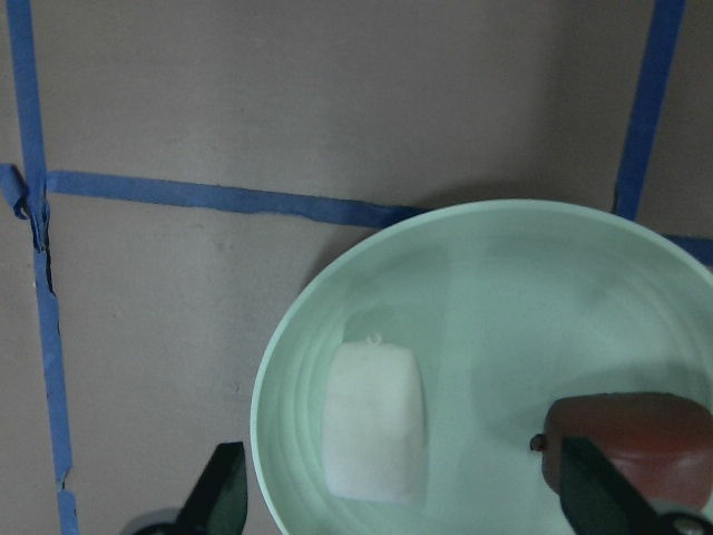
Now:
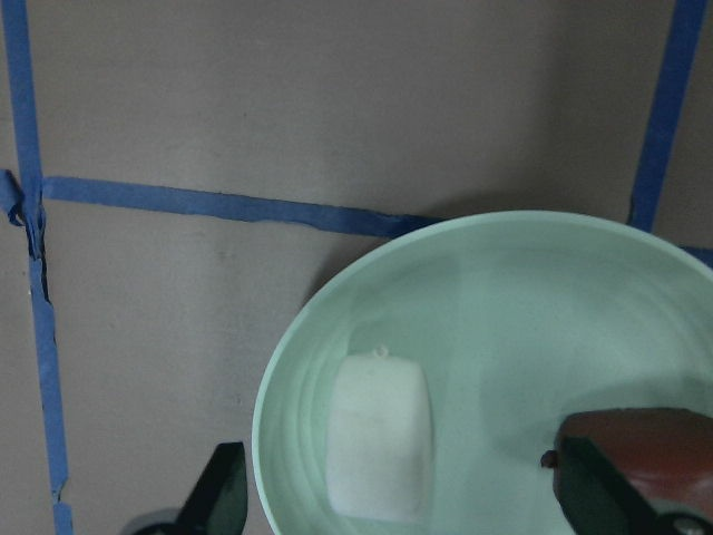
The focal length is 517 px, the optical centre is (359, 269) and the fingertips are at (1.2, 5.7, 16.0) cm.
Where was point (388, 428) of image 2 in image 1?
[380, 411]
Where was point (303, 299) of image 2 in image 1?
[299, 288]
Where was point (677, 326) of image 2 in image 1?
[661, 312]
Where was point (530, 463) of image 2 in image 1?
[520, 446]
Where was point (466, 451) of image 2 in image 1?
[458, 436]
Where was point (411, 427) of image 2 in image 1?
[403, 410]
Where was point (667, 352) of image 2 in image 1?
[652, 338]
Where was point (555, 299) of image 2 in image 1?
[543, 287]
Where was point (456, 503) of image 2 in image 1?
[449, 486]
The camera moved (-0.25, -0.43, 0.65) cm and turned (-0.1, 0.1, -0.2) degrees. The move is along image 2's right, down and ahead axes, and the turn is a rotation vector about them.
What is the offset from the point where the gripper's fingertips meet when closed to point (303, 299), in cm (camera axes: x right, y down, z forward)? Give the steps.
Match in image 1: (299, 288)
Lens distortion: small, but there's too little parallax to triangulate reliably
Estimated depth: about 21.2 cm
Right of the camera = (x - centre x) * depth / focal length = (303 - 359) * 21.2 / 517 = -2.3 cm
Down from the camera = (y - centre y) * depth / focal length = (299 - 269) * 21.2 / 517 = 1.2 cm
Offset = (right, down, depth) - fingertips = (-2.3, 1.2, 21.2) - (1.2, 5.7, 16.0) = (-3.5, -4.5, 5.2) cm
Between the fingers? no
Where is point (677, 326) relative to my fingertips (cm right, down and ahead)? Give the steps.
Match in image 1: (661, 312)
Lens distortion: small
Without the rotation = (661, 312) rotated by (0.1, -0.1, 0.2) degrees = (660, 312)
Shift in x = 660 - 677 = -17 px
Pixels from centre = 660 - 359 = 301 px
Depth = (focal length * move right - pixels from centre * move ahead) / shift = (517 * (-0.25) - 301 * 0.65) / (-17) = (-129.25 - 195.65) / (-17) = -324.9 / (-17) = 19.1 cm
Right of the camera = (x - centre x) * depth / focal length = (677 - 359) * 19.1 / 517 = 11.7 cm
Down from the camera = (y - centre y) * depth / focal length = (326 - 269) * 19.1 / 517 = 2.1 cm
Offset = (right, down, depth) - fingertips = (11.7, 2.1, 19.1) - (1.2, 5.7, 16.0) = (10.5, -3.6, 3.1) cm
Between the fingers? no
